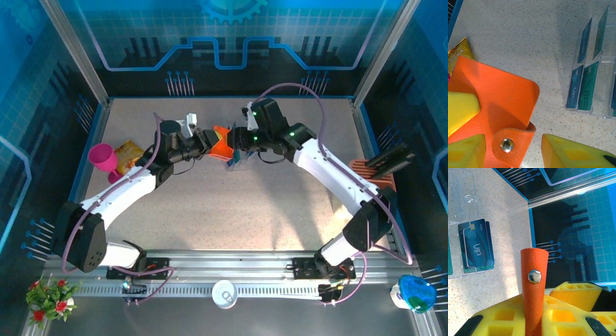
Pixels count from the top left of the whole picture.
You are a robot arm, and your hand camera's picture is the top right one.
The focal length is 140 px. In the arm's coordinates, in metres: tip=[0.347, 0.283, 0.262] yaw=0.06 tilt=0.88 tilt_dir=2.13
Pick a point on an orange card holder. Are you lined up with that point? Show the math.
Orange card holder: at (492, 94)
Where the gripper would land if lowered straight down: (519, 140)
Error right in the image ≈ -0.016 m
Error up in the image ≈ 0.033 m
Image right, in the arm's axes = (cos(yaw), sin(yaw)) = (cos(0.06), sin(0.06)) = (0.998, 0.060)
Image up, in the arm's axes = (-sin(yaw), cos(yaw)) = (-0.060, 0.998)
Move = error right * image right + error up * image up = -0.016 * (0.998, 0.060) + 0.033 * (-0.060, 0.998) = (-0.018, 0.032) m
Goal = tip + move = (0.347, 0.283) + (-0.018, 0.032) = (0.329, 0.315) m
Distance to move = sqrt((-0.018)^2 + 0.032^2) = 0.037 m
Lined up (within 0.02 m)? 0.037 >= 0.02, so no
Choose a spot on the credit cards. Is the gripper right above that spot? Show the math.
Credit cards: at (585, 90)
Where the gripper would land if lowered straight down: (519, 140)
Error right in the image ≈ 0.039 m
Error up in the image ≈ 0.075 m
Image right, in the arm's axes = (cos(yaw), sin(yaw)) = (cos(0.06), sin(0.06)) = (0.998, 0.060)
Image up, in the arm's axes = (-sin(yaw), cos(yaw)) = (-0.060, 0.998)
Move = error right * image right + error up * image up = 0.039 * (0.998, 0.060) + 0.075 * (-0.060, 0.998) = (0.034, 0.077) m
Goal = tip + move = (0.347, 0.283) + (0.034, 0.077) = (0.381, 0.360) m
Distance to move = sqrt(0.034^2 + 0.077^2) = 0.084 m
Lined up (within 0.02 m)? 0.084 >= 0.02, so no
